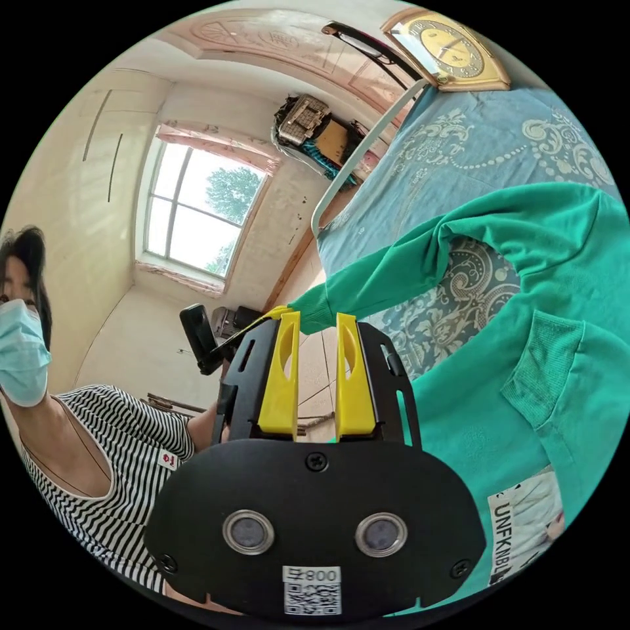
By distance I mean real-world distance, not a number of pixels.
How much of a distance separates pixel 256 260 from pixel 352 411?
444.9cm

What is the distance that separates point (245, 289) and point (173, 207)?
108.81 inches

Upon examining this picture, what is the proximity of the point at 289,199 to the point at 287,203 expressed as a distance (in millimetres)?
87

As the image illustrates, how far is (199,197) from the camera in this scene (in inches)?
113.07

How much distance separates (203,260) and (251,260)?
137.5 centimetres

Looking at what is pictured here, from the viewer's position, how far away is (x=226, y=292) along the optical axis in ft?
14.97

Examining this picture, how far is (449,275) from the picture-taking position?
306mm

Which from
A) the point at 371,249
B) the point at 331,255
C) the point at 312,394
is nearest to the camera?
the point at 371,249

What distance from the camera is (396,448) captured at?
4.7 centimetres

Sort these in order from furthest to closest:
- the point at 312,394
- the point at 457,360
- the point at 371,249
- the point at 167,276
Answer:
the point at 167,276
the point at 312,394
the point at 371,249
the point at 457,360

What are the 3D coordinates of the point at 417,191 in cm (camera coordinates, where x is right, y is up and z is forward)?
(30.3, 39.0, 43.1)

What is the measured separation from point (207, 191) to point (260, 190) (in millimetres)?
1184

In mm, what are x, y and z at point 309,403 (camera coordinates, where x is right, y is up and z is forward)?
(-95, -918, 1895)

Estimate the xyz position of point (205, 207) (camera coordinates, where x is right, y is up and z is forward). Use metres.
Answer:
(-2.411, 2.399, 3.069)

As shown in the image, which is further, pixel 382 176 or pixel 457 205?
pixel 382 176

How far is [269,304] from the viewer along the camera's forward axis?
4.91 meters

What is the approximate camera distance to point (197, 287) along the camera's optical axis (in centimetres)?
418.7

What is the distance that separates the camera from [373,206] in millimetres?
617

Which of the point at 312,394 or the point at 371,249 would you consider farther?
the point at 312,394

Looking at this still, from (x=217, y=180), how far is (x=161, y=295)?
3.59 metres

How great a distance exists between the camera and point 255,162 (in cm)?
243.6

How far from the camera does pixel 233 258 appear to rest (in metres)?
3.91

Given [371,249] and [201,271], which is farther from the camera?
[201,271]
